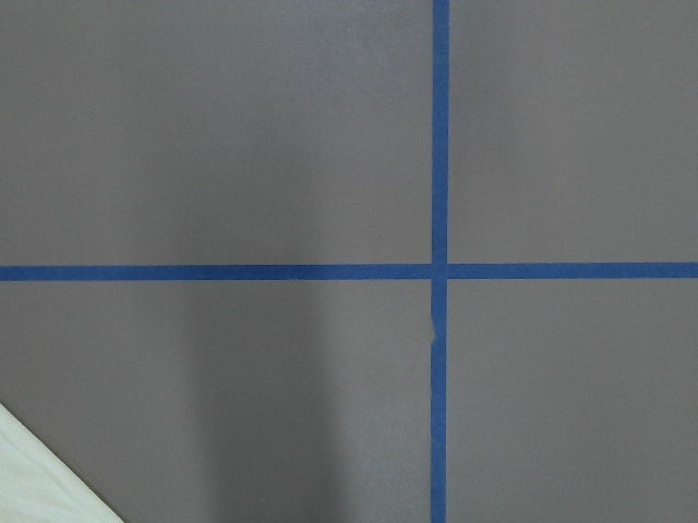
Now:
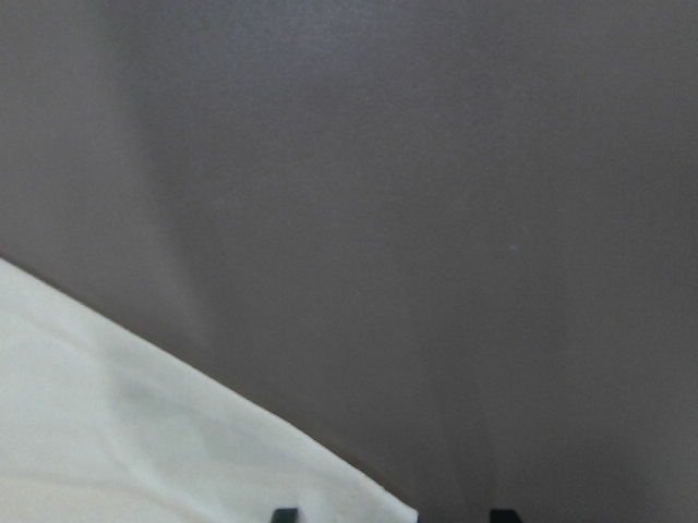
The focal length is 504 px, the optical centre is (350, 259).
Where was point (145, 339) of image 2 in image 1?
[94, 490]
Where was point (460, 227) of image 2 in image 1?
[245, 482]
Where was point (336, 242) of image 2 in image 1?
[190, 473]
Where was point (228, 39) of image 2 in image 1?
[166, 374]
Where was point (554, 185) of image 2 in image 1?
[288, 477]
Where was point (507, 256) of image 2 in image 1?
[261, 500]
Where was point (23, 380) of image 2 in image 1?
[32, 494]
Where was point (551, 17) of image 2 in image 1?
[303, 408]
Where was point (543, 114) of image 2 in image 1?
[290, 446]
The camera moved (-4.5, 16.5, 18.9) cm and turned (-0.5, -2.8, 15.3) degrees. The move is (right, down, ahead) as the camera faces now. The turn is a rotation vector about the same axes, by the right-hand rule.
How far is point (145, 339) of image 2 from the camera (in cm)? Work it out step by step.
Same point in image 1: (94, 490)
Lens distortion: small
Corrected for the turn = (94, 490) rotated by (0.5, 2.8, -15.3) degrees = (192, 535)
Shift in y = 535 - 339 = 196 px
Pixels from centre = 535 - 259 = 276 px
Depth = (focal length * move down - pixels from centre * move ahead) / shift = (504 * 16.5 - 276 * 18.9) / 196 = (8316 - 5216.4) / 196 = 3099.6 / 196 = 15.8 cm
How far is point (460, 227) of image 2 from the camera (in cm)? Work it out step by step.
Same point in image 1: (245, 482)
Lens distortion: small
Corrected for the turn = (245, 482) rotated by (0.5, 2.8, -15.3) degrees = (332, 492)
Shift in y = 492 - 227 = 265 px
Pixels from centre = 492 - 259 = 233 px
Depth = (focal length * move down - pixels from centre * move ahead) / shift = (504 * 16.5 - 233 * 18.9) / 265 = (8316 - 4403.7) / 265 = 3912.3 / 265 = 14.8 cm
